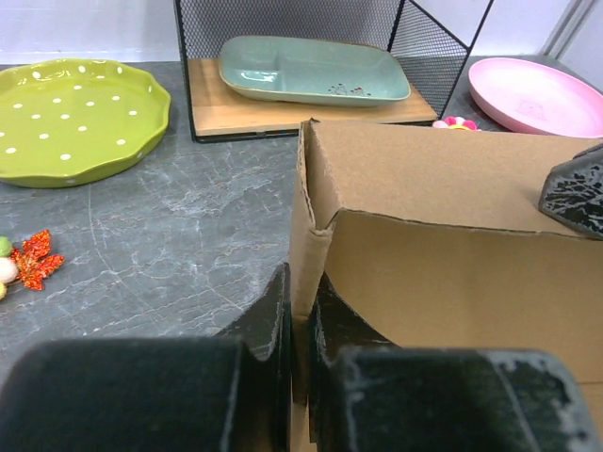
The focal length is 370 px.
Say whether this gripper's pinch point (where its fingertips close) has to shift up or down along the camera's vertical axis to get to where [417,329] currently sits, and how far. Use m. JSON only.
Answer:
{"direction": "down", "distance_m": 0.035}

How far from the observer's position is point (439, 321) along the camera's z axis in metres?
0.193

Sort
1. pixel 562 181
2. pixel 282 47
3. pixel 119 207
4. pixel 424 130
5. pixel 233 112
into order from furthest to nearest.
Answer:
pixel 282 47
pixel 233 112
pixel 119 207
pixel 424 130
pixel 562 181

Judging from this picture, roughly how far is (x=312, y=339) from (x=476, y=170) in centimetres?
7.1

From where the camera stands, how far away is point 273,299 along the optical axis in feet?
0.352

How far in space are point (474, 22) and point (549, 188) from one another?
648mm

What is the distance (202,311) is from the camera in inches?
10.30

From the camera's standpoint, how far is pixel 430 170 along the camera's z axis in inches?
4.15

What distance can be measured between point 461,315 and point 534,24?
686 millimetres

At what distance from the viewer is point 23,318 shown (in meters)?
0.242

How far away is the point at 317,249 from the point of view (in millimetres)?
83

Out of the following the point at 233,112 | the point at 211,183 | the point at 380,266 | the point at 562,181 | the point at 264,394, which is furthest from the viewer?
the point at 233,112

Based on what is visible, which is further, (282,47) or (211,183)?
(282,47)

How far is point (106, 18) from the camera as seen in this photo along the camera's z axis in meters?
0.448

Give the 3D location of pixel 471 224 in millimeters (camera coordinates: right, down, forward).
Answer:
(39, -1, 88)

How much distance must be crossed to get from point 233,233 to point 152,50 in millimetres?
326

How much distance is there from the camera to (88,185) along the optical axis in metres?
0.324

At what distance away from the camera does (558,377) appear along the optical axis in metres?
0.034

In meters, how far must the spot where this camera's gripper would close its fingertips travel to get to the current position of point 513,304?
0.123

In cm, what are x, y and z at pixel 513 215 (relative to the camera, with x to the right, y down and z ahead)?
(5.2, -0.3, 9.3)

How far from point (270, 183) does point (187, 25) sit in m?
0.270

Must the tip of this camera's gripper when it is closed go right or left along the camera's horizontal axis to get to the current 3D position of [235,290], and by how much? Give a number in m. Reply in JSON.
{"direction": "left", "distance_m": 0.052}

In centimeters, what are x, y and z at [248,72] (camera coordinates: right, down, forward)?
(-6.8, -17.8, 42.5)

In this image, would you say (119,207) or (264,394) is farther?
(119,207)

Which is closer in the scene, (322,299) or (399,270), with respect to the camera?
(322,299)

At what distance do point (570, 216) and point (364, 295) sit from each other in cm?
9.9

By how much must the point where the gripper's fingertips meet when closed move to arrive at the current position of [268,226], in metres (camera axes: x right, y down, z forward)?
(-0.031, -0.019, 0.170)
